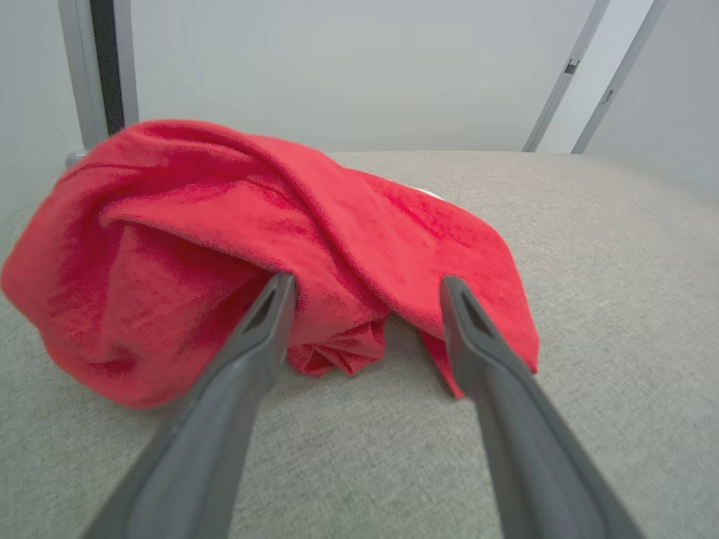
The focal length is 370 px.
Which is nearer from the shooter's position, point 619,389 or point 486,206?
point 619,389

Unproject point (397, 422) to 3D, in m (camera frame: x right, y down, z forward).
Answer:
(0.015, 0.062, 0.148)

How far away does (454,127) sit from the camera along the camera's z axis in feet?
2.931

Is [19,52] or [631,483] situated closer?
[631,483]

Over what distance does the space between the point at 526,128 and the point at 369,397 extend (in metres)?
1.138

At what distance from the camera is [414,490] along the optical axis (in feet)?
0.425

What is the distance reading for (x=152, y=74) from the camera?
19.55 inches

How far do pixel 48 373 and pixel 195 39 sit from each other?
1.658 feet

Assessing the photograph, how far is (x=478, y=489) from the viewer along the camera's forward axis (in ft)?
0.436

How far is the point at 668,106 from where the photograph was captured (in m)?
0.750

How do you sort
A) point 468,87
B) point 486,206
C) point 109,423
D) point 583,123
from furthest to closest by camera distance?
point 583,123
point 468,87
point 486,206
point 109,423

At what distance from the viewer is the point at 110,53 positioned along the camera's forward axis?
0.459m

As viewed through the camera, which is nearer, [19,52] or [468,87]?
[19,52]

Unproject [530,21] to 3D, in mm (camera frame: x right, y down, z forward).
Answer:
(390, -568, 804)

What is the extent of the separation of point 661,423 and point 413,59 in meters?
0.727

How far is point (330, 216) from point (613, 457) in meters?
0.156

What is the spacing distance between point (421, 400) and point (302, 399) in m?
0.050

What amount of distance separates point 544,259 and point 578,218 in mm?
108

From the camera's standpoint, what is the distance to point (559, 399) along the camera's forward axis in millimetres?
167

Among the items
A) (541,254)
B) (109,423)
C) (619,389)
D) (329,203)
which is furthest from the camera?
(541,254)

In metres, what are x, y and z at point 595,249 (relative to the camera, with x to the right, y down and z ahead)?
(0.192, -0.016, 0.289)

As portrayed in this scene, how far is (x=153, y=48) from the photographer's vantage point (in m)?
0.479

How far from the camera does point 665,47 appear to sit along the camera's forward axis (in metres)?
0.739
